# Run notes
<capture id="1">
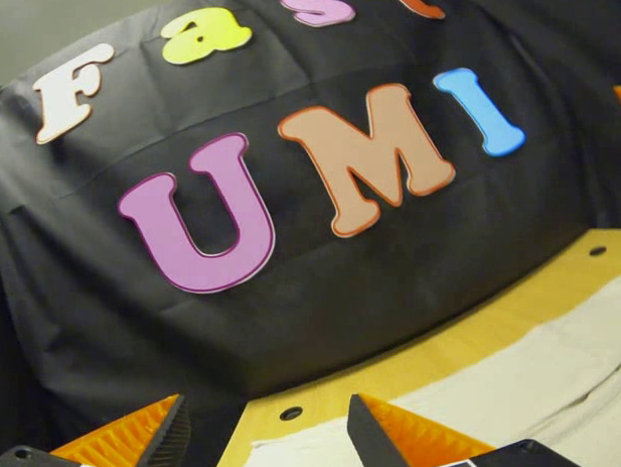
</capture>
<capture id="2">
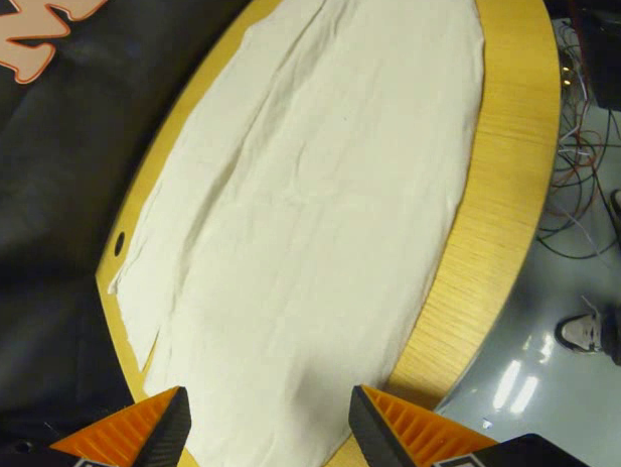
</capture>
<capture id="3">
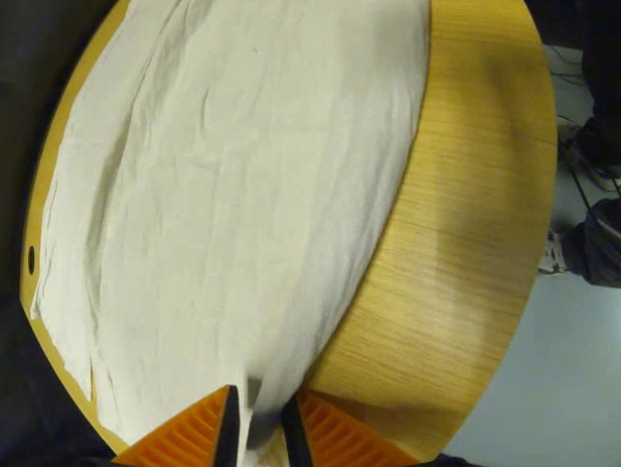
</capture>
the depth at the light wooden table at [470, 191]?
Approximately 110 mm.
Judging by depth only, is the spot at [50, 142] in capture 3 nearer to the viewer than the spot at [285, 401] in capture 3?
No.
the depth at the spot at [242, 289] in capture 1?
Approximately 655 mm.
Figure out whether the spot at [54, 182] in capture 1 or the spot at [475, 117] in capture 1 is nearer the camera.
The spot at [54, 182] in capture 1.
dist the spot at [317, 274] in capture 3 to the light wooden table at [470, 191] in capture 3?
Approximately 72 mm.
